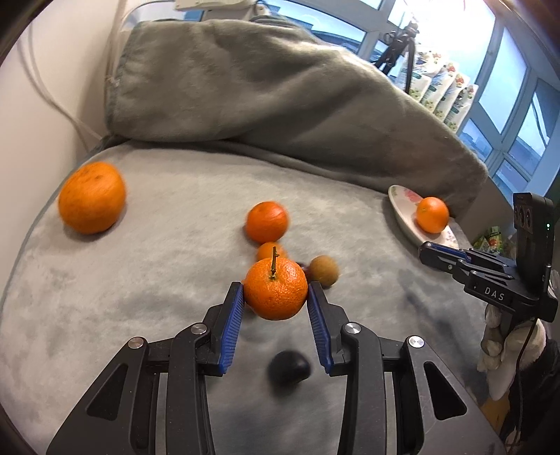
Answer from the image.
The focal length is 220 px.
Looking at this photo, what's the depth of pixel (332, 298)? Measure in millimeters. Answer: Looks like 184 millimeters.
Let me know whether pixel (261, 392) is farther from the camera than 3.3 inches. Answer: Yes
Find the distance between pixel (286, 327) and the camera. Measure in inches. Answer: Looks like 6.0 inches.
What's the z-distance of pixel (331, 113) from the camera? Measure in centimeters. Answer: I'd say 27.3 centimeters.
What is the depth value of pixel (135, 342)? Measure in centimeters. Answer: Pixel (135, 342) sits about 6.3 centimeters away.
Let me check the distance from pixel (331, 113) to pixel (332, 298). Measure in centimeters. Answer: I get 25.3 centimeters.
